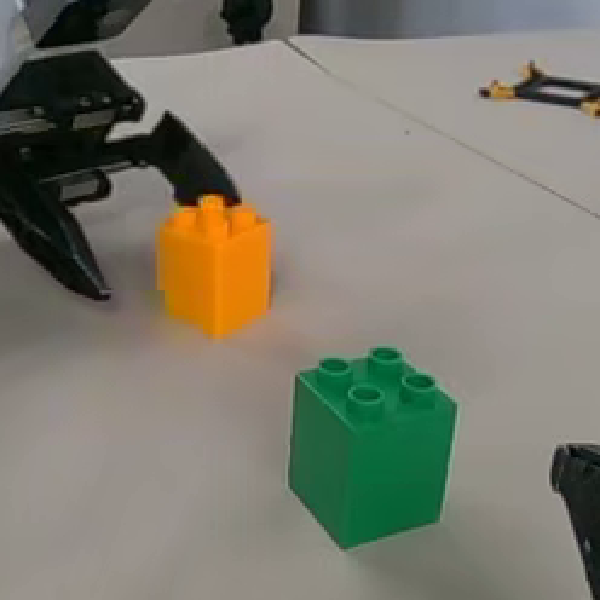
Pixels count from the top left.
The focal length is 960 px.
Is the width of the green cube above 2 centimeters?
Yes.
